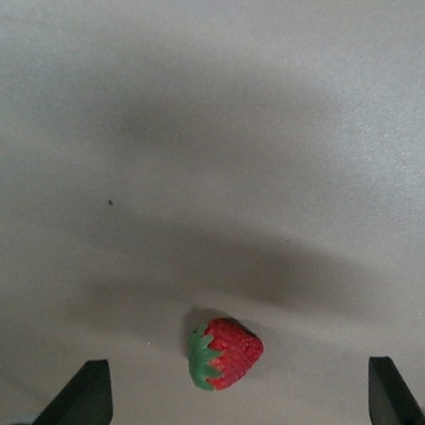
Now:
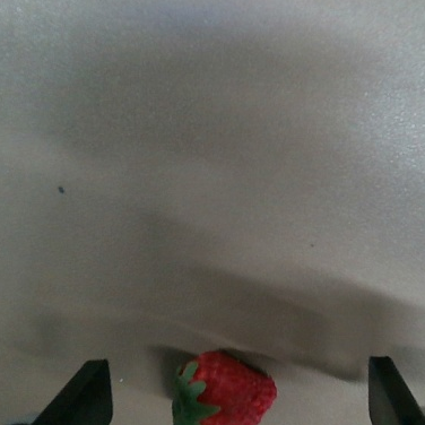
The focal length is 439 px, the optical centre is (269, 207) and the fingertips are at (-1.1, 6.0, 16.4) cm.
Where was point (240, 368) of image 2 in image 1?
[237, 328]
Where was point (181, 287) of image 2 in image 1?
[194, 272]
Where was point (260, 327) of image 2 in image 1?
[251, 300]
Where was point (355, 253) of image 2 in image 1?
[318, 247]
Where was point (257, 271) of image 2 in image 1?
[249, 260]
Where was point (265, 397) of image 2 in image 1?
[255, 349]
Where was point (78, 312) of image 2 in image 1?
[118, 291]
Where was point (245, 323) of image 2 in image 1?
[241, 298]
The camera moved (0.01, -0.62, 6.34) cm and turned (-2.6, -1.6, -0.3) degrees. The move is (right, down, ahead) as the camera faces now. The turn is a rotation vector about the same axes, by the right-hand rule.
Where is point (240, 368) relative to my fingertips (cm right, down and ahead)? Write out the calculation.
In image 1: (237, 328)
Lens distortion: small
With the camera's turn undone = (237, 328) rotated by (2.6, 1.6, 0.3) degrees = (249, 307)
Parallax in y = 307 - 368 = -61 px
Pixels from centre = 307 - 207 = 100 px
Depth = (focal length * move down - pixels from centre * move ahead) / parallax = (439 * (-0.62) - 100 * 6.34) / (-61) = (-272.18 - 634) / (-61) = -906.18 / (-61) = 14.9 cm
Right of the camera = (x - centre x) * depth / focal length = (240 - 269) * 14.9 / 439 = -1.0 cm
Down from the camera = (y - centre y) * depth / focal length = (368 - 207) * 14.9 / 439 = 5.5 cm
Offset = (right, down, depth) - fingertips = (-1.0, 5.5, 14.9) - (-1.1, 6.0, 16.4) = (0.1, -0.5, -1.5) cm
Would the fingertips close on that exact spot? yes
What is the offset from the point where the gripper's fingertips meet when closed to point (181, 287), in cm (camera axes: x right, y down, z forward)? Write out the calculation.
In image 1: (194, 272)
Lens distortion: small
With the camera's turn undone = (194, 272) rotated by (2.6, 1.6, 0.3) degrees = (207, 251)
Parallax in y = 251 - 287 = -36 px
Pixels from centre = 251 - 207 = 44 px
Depth = (focal length * move down - pixels from centre * move ahead) / parallax = (439 * (-0.62) - 44 * 6.34) / (-36) = (-272.18 - 278.96) / (-36) = -551.14 / (-36) = 15.3 cm
Right of the camera = (x - centre x) * depth / focal length = (181 - 269) * 15.3 / 439 = -3.1 cm
Down from the camera = (y - centre y) * depth / focal length = (287 - 207) * 15.3 / 439 = 2.8 cm
Offset = (right, down, depth) - fingertips = (-3.1, 2.8, 15.3) - (-1.1, 6.0, 16.4) = (-2.0, -3.2, -1.1) cm
Would the fingertips close on that exact spot? no
